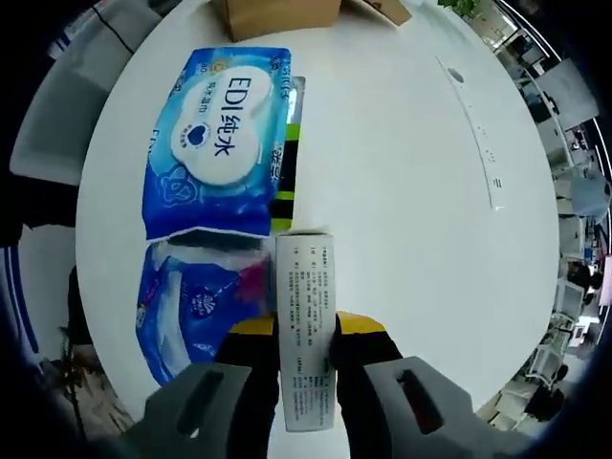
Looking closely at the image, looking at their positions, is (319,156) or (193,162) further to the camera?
(319,156)

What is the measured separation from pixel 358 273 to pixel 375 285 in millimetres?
20

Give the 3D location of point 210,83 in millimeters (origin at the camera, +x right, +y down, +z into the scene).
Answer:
(-81, -120, 124)

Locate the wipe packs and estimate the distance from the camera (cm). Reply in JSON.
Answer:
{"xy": [218, 141], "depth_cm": 12.3}

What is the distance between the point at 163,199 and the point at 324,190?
128mm

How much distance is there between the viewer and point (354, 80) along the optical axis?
18.0 cm

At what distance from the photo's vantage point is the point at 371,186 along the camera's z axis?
0.170 metres

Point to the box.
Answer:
(277, 13)

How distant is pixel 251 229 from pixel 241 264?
0.073 feet

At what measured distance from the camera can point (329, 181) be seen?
166 millimetres

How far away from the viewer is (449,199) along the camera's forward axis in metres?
0.179

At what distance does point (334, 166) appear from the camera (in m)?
0.168

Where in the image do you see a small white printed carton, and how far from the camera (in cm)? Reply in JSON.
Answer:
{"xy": [305, 324], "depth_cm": 8.4}

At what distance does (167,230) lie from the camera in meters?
0.115

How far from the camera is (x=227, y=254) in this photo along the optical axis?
11.2 centimetres

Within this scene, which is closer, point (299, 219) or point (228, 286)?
point (228, 286)

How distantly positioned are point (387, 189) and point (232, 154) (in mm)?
133

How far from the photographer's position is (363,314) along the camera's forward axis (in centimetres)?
16.0

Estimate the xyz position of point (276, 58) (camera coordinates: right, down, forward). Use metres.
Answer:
(-0.027, -0.151, 0.133)

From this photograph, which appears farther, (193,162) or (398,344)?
(398,344)
